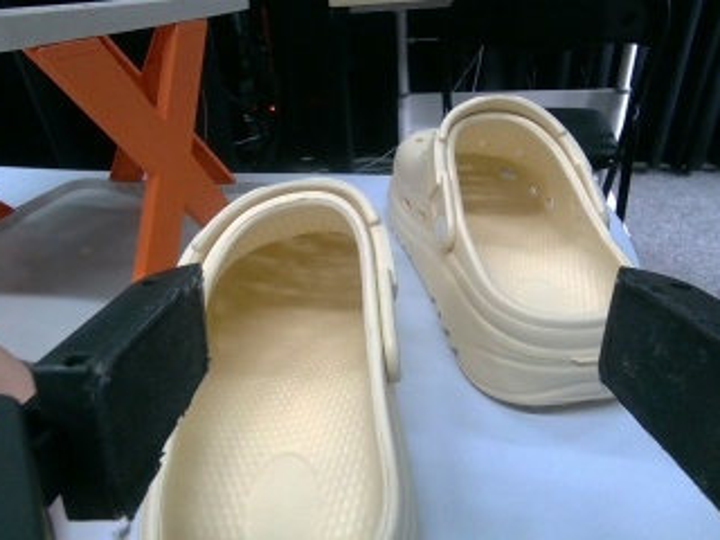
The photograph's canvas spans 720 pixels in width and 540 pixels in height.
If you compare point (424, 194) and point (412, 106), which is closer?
point (424, 194)

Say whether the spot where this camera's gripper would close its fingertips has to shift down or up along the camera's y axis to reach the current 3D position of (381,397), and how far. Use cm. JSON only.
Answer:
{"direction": "down", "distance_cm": 3.6}

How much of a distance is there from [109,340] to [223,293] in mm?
210

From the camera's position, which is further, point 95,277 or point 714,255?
point 714,255

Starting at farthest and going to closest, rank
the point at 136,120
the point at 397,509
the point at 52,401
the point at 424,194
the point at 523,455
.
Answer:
the point at 424,194 → the point at 136,120 → the point at 523,455 → the point at 397,509 → the point at 52,401

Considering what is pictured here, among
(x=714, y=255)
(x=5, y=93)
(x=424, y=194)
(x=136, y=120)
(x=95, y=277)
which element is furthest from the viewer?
(x=714, y=255)

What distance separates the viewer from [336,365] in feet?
0.708

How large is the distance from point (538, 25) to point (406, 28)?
79.8 cm

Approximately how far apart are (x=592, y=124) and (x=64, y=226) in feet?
3.834

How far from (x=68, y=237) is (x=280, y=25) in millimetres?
1713

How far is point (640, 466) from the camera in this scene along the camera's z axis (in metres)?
0.195

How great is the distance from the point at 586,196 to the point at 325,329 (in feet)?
0.518

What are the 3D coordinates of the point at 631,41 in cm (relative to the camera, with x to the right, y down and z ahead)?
(56.3, -47.5, 101.5)

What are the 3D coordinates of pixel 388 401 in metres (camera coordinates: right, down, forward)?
(0.009, 0.044, 0.164)

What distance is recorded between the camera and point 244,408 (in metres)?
0.199

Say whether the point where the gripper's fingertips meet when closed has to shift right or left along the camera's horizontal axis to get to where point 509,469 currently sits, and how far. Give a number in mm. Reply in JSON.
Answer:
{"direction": "right", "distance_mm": 53}

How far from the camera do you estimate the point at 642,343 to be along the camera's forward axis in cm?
8.6

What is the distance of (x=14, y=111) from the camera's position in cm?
137.3

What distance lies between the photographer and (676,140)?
196.0 centimetres

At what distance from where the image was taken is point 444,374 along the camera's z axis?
9.78 inches

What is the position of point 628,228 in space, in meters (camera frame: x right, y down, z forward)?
(0.896, -0.138, 1.632)

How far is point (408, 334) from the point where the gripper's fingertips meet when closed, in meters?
0.170

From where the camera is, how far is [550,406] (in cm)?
22.5

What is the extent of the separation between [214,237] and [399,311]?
0.137 m

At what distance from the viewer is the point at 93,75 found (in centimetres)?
23.0

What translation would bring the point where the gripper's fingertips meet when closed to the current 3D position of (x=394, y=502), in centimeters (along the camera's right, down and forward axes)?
(0.2, 5.7, 2.0)

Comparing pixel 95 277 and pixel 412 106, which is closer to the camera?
pixel 95 277
